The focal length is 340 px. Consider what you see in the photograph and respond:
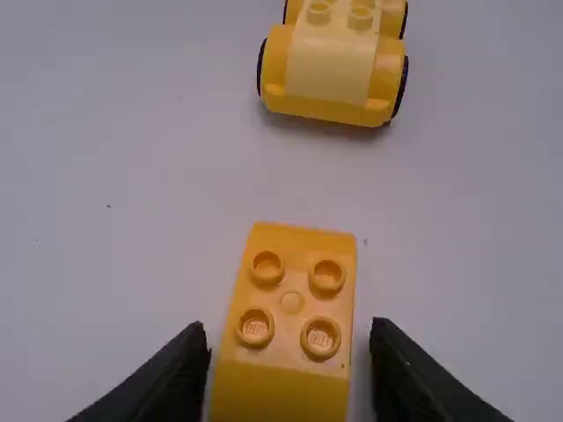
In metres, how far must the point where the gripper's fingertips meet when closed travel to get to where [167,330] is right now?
0.039

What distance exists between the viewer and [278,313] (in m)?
0.084

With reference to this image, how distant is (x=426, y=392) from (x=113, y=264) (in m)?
0.101

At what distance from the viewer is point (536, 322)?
0.108 m

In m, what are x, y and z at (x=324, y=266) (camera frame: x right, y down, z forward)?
(0.009, 0.014, 0.091)

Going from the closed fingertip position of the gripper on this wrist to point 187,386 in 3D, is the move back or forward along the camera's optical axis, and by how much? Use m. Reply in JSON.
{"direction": "back", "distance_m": 0.019}

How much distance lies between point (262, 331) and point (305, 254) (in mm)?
23

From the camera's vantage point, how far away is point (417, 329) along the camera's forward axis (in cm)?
10.6

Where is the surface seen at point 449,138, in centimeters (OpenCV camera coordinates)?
(7.2, -3.4, 15.2)

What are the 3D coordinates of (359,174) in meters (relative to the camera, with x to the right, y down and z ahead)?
(0.028, -0.016, 0.139)

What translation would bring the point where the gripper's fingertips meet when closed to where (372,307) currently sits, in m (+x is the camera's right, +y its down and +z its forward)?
(0.026, -0.005, 0.014)

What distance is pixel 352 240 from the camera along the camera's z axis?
0.096 m

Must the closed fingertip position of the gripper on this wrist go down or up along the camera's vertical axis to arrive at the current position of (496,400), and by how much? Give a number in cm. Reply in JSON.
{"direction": "down", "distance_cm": 1.8}

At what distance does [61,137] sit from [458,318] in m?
0.171

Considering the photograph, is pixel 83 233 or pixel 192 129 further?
pixel 192 129

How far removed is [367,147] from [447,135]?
0.038m

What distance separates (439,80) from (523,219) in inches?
3.36

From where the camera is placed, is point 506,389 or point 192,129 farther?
point 192,129

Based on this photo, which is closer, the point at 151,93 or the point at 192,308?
the point at 192,308

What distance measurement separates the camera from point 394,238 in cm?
12.3

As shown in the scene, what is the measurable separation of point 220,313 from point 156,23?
0.588 feet

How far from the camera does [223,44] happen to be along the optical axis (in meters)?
0.189

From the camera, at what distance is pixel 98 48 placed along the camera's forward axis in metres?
0.184

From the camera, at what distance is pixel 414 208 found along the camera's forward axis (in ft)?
0.429

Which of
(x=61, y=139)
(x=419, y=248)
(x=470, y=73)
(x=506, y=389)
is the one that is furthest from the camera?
(x=470, y=73)

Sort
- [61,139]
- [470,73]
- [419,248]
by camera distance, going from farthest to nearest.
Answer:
[470,73] → [61,139] → [419,248]

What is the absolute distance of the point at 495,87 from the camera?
0.570 ft
